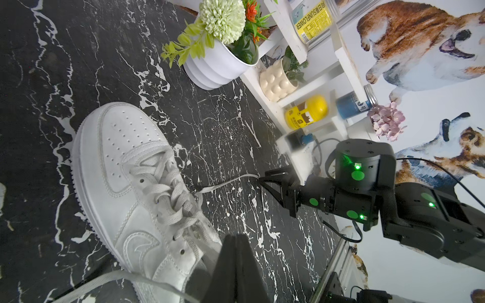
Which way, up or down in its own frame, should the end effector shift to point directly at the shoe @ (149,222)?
down
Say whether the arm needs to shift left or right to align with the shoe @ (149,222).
left
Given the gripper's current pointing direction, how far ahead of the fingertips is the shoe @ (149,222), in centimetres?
roughly 5.3 cm
